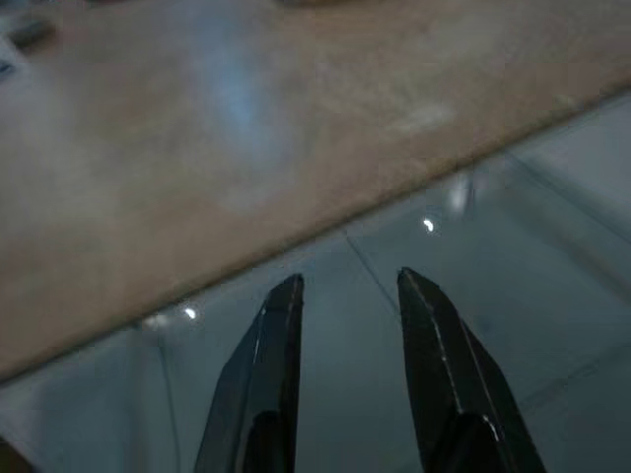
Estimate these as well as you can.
Q: In this image, which is closer: the point at (601, 291) or the point at (445, 401)?
A: the point at (445, 401)
Q: In this image, which is closer: the point at (428, 292) or the point at (262, 413)?
A: the point at (262, 413)
Q: In this image, which is closer: the point at (261, 433) or the point at (296, 323)?
A: the point at (261, 433)
Q: Depth to the point at (455, 371), please. Use m.
A: 0.072 m
